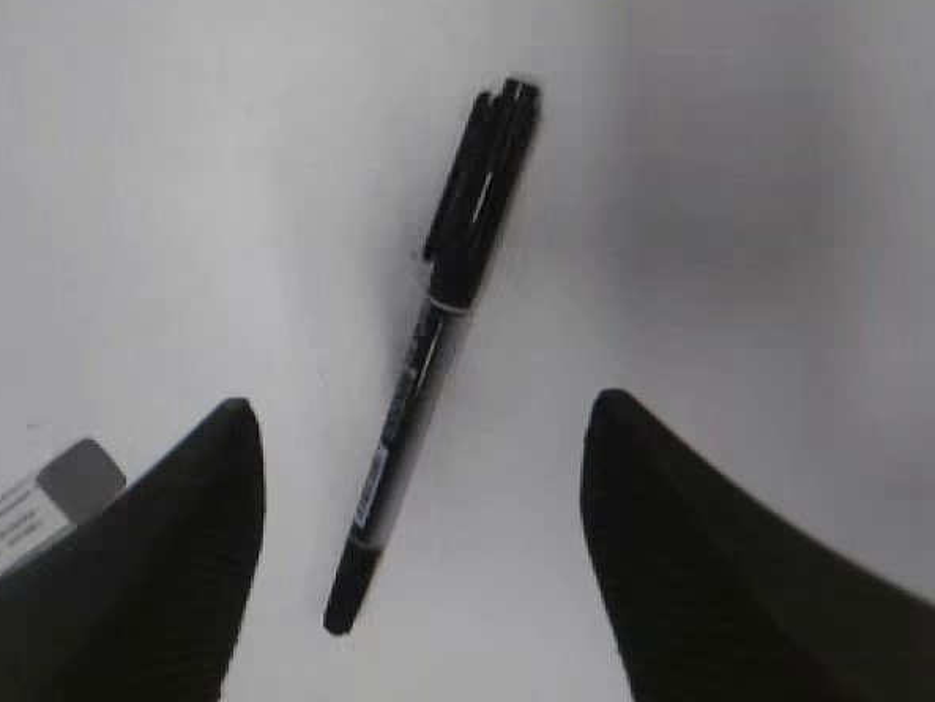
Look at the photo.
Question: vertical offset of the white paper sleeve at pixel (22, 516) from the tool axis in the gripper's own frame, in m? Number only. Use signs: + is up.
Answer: -0.048

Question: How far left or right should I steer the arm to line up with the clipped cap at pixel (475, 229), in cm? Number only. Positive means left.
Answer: -1.1

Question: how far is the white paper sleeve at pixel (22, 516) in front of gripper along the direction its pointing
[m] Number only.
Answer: 0.046

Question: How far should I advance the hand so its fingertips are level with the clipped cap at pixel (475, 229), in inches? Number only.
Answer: 2.2

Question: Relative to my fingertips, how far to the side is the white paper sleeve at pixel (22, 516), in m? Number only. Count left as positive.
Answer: 0.093

